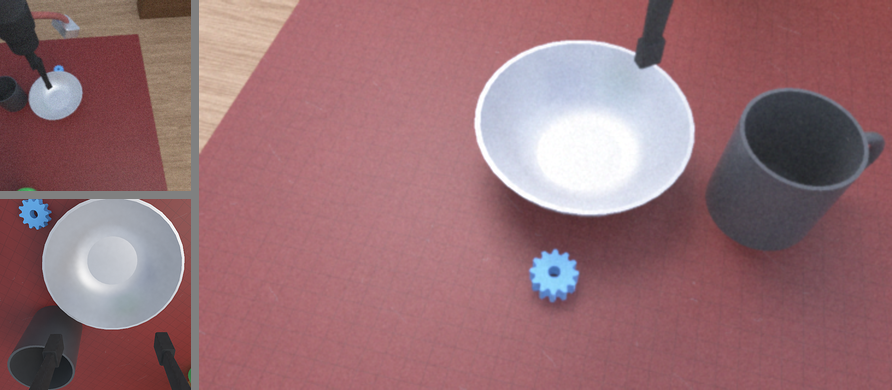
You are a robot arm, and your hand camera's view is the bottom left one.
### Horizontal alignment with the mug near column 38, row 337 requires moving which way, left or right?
Left

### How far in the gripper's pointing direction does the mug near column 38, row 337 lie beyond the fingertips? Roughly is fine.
8 centimeters

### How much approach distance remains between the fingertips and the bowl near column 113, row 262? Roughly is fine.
15 centimeters

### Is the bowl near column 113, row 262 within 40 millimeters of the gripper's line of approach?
Yes

